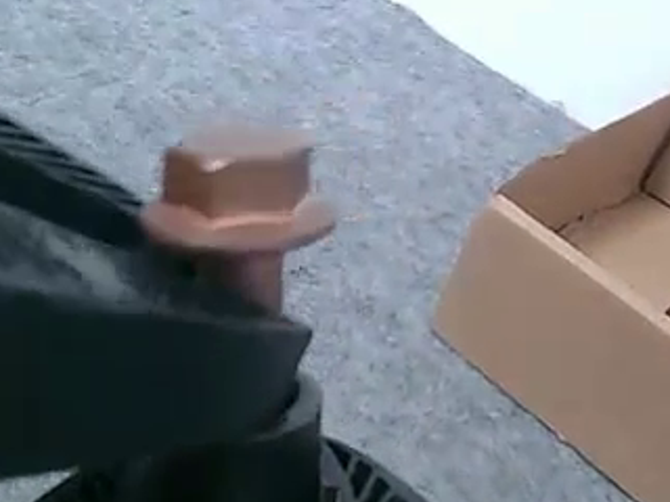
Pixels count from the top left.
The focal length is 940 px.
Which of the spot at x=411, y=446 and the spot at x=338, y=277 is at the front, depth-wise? the spot at x=411, y=446
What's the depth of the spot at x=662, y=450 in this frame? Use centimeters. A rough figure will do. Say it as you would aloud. thirty-two centimetres
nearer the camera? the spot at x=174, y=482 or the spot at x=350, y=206 the spot at x=174, y=482
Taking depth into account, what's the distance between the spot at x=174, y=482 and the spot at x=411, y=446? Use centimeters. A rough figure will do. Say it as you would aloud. twenty-two centimetres
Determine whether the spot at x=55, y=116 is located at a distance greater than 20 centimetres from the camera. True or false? true
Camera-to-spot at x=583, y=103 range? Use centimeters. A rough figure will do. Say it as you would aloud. fifty-four centimetres
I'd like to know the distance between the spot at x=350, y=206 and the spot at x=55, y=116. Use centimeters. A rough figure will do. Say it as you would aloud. fourteen centimetres
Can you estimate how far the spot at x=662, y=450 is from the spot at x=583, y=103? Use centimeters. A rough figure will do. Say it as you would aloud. twenty-seven centimetres
